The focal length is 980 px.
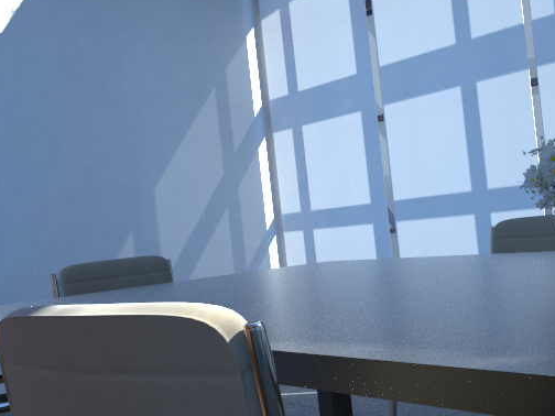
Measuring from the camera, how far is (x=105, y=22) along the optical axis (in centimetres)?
682

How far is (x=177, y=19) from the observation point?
715cm

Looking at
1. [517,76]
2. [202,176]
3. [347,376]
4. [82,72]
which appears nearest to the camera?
[347,376]

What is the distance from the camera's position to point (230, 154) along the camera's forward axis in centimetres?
732

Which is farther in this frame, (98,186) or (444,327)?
(98,186)

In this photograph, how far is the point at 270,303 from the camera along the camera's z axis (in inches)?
92.3

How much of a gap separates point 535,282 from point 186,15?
5412 millimetres

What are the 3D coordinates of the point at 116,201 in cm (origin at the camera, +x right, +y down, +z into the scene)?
(-113, -4, 677)

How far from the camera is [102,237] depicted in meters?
6.69

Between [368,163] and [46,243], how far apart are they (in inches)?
87.1

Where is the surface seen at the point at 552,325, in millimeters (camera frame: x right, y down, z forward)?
(396, 170, 1430)

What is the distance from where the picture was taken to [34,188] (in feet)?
21.1

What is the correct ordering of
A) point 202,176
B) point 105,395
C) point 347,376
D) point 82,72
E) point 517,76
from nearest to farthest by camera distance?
point 105,395
point 347,376
point 517,76
point 82,72
point 202,176

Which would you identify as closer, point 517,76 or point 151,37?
point 517,76

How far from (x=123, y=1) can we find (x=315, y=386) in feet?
19.4

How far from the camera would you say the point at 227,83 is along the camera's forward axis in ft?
24.1

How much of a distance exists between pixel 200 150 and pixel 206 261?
820 millimetres

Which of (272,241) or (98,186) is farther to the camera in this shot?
(272,241)

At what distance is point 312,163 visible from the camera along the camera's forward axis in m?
7.05

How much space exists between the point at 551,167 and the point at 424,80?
4.21 meters

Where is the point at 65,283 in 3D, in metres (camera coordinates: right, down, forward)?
(-0.86, 0.31, 3.91)

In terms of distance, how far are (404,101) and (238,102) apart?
1624 millimetres

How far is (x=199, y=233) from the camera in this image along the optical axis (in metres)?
7.12
